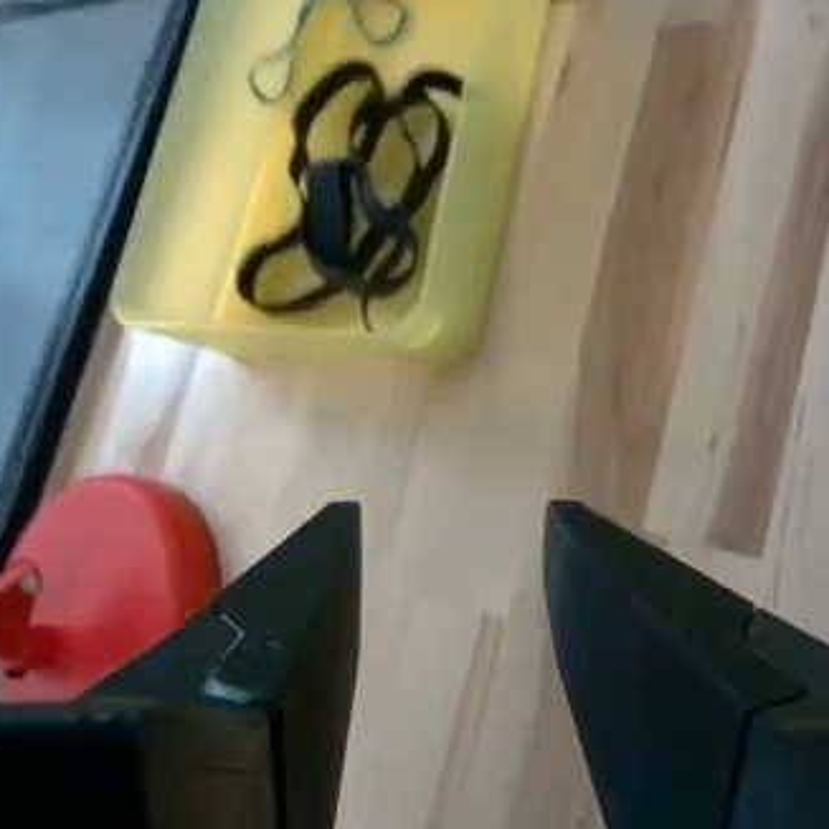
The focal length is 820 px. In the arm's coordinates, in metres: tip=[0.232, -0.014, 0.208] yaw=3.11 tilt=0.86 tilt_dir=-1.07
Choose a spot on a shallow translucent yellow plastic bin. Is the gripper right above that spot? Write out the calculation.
Shallow translucent yellow plastic bin: pixel (193, 264)
Where the gripper would land: (748, 652)
Offset right in the picture ≈ -0.256 m
Offset up in the picture ≈ 0.217 m
Picture right, in the arm's axes = (cos(yaw), sin(yaw)) = (cos(3.11), sin(3.11)) = (-1.000, 0.032)
Picture up, in the arm's axes = (-sin(yaw), cos(yaw)) = (-0.032, -1.000)
Move = offset right × picture right + offset up × picture up = -0.256 × (-1.000, 0.032) + 0.217 × (-0.032, -1.000) = (0.249, -0.225) m
Target = tip + move = (0.232, -0.014) + (0.249, -0.225) = (0.481, -0.239) m
Distance to move = √(0.249² + (-0.225)²) = 0.336 m
Lined up (within 0.02 m)? 0.336 ≥ 0.02, so no
